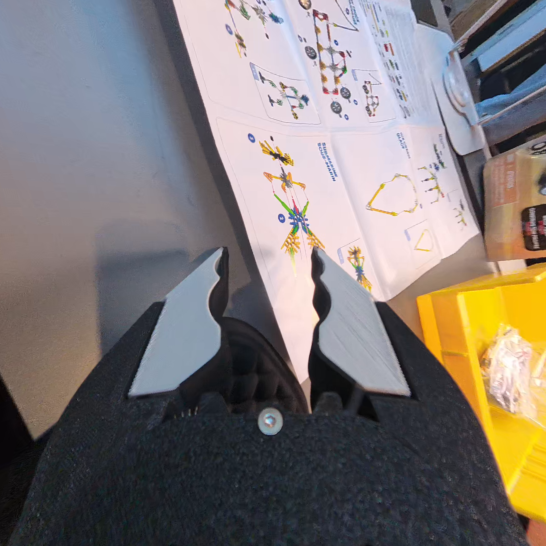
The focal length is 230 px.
The nearer to the camera, of the sheet at x=339, y=177 and the toy-set box at x=514, y=206, is the sheet.
The nearer to the camera, of the spot at pixel x=461, y=172 and the yellow bin at x=443, y=339, is the yellow bin at x=443, y=339.
The nearer to the camera, of the spot at pixel x=134, y=454 and the spot at pixel x=43, y=68, is the spot at pixel x=134, y=454.
The nearer to the camera, of the spot at pixel x=156, y=172 and the spot at pixel x=541, y=82, is the spot at pixel x=156, y=172.
The nearer to the camera, of the spot at pixel x=263, y=295 and the spot at pixel x=542, y=539, is the spot at pixel x=263, y=295.
Straight-line distance, the yellow bin at x=443, y=339 to the toy-set box at x=514, y=206: 0.314 metres.
